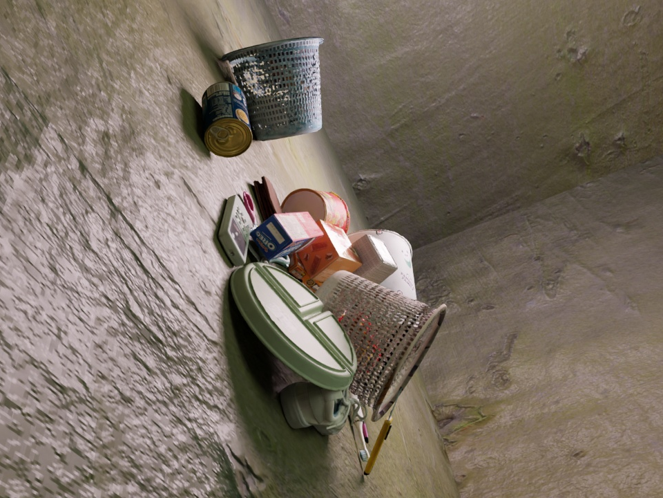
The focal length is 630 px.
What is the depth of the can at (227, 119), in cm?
103.5
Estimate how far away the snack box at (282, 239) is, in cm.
109.2
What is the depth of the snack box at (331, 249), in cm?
126.1
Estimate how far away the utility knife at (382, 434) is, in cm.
112.6
